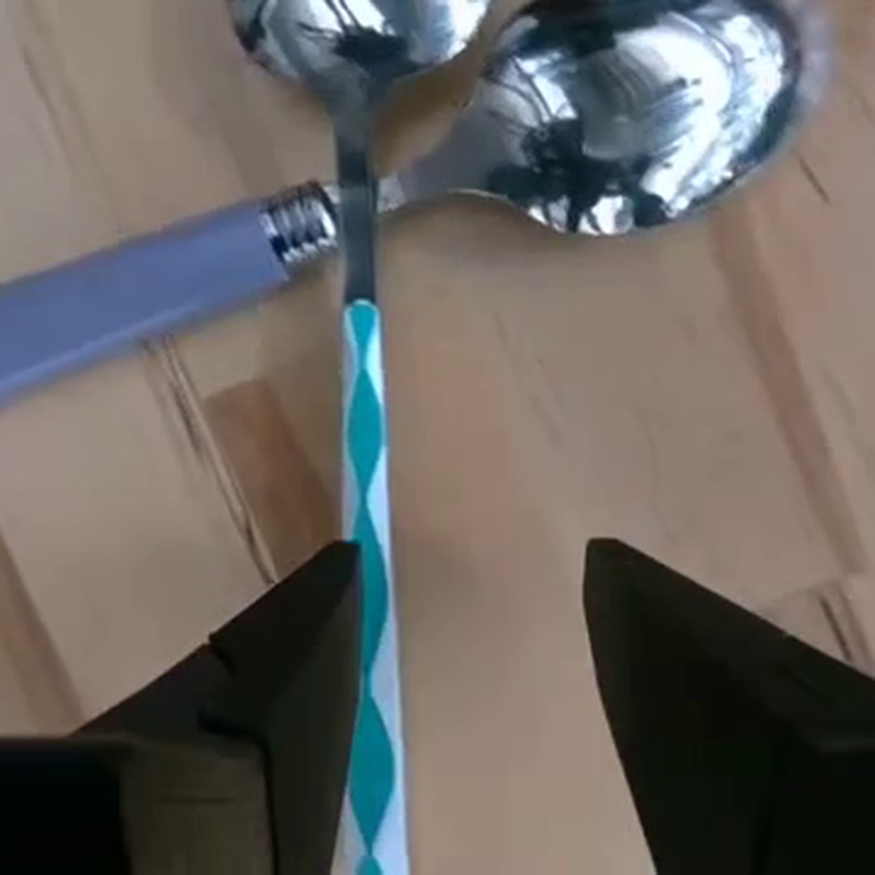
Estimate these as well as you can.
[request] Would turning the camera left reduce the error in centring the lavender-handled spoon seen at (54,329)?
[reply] yes
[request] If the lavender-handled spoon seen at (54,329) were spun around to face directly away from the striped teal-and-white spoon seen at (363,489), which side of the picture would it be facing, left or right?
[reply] left
